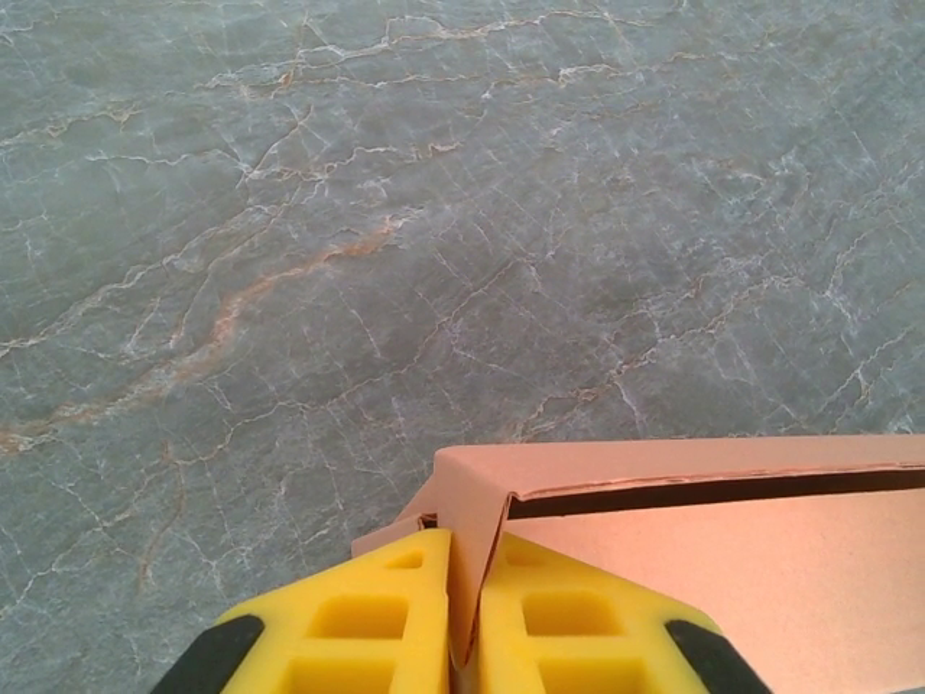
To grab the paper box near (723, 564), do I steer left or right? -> Right
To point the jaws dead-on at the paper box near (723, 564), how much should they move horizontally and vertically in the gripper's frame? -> 6.1 cm to the right; 3.1 cm down
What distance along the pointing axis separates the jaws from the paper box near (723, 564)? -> 2.9 cm
